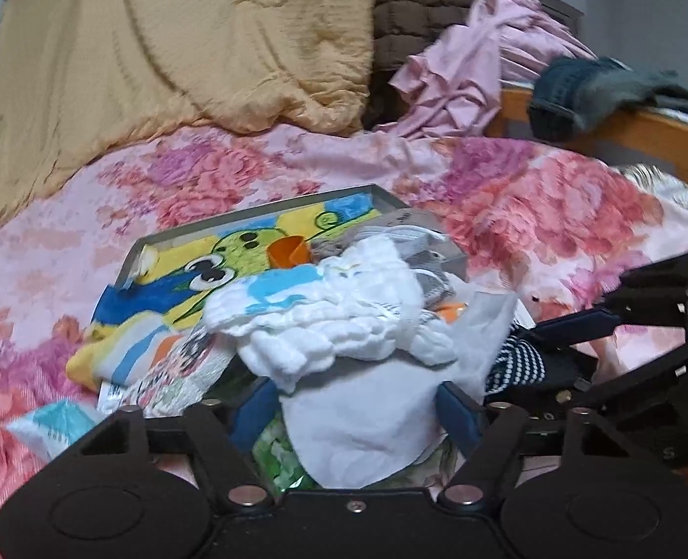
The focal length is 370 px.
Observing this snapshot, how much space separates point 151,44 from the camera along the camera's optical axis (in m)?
0.710

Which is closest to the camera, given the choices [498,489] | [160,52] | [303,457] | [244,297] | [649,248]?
[498,489]

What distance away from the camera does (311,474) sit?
127 mm

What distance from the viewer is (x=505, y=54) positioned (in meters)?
0.529

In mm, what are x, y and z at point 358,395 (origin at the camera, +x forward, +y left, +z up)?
(156, -6, -50)

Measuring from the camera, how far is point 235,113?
667 mm

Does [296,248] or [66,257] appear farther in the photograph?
[66,257]

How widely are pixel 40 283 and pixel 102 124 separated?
0.461m

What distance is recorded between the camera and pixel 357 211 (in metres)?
0.506

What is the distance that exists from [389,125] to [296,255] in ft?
1.449

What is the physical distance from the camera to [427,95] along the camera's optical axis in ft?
1.954

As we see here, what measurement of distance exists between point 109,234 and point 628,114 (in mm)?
774

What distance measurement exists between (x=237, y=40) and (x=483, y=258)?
87.2cm

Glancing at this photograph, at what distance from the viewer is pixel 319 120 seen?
2.311 feet

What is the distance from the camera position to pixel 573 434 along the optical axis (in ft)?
0.235

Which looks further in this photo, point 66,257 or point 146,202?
point 146,202

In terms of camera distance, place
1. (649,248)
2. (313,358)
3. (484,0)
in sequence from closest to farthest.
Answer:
(313,358), (649,248), (484,0)

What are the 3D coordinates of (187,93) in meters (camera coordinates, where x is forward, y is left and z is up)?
(0.709, 0.355, 0.426)

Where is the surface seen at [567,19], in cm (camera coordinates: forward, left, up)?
(140.8, -123.4, 149.9)

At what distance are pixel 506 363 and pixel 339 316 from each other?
0.288 ft

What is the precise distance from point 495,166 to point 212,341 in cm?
40.1

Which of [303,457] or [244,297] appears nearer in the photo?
[303,457]

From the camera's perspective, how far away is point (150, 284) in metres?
0.406
